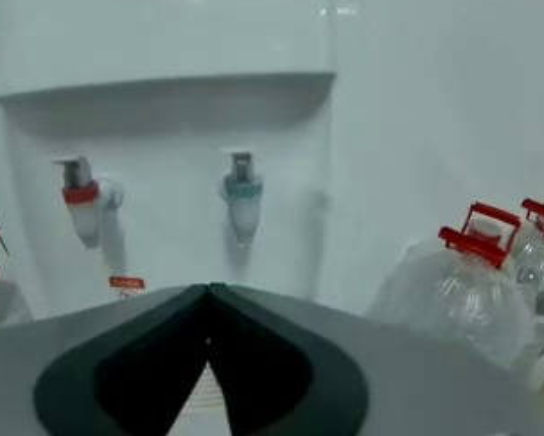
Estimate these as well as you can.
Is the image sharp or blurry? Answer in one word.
Blurry

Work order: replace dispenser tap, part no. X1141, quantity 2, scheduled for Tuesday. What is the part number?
The part number is X1141.

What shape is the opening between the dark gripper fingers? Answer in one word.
Triangular

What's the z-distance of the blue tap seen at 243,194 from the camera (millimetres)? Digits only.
161

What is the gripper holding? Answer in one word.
Nothing

